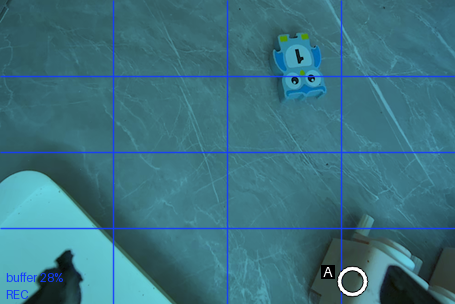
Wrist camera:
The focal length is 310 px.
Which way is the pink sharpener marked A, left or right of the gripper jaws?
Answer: right
